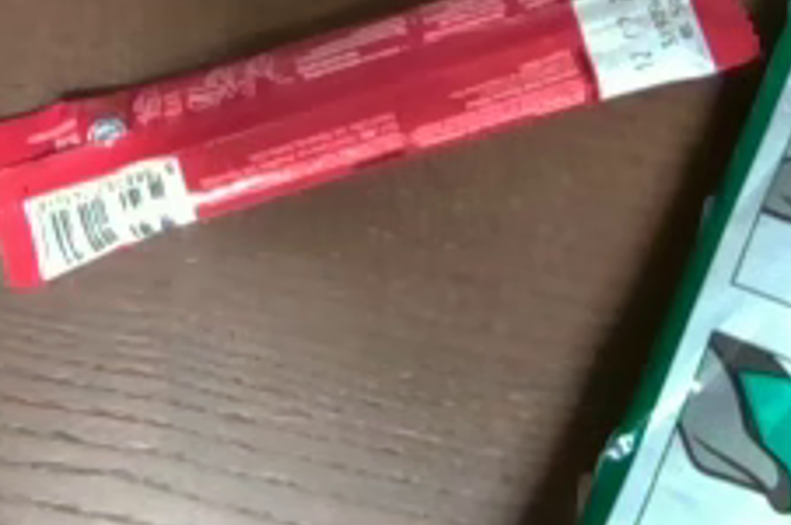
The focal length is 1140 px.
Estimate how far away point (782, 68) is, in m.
0.223
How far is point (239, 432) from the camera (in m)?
0.229
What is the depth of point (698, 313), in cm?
20.9
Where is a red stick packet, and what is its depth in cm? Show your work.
Position in the image: (113, 166)
Edge pixels: (343, 33), (383, 160)
Span in pixels = sqrt((383 - 343)**2 + (160 - 33)**2) = 133 px
True span ~ 2.7 cm
Depth = focal length * true span / span in pixels = 1140 * 2.7 / 133 = 23.1 cm
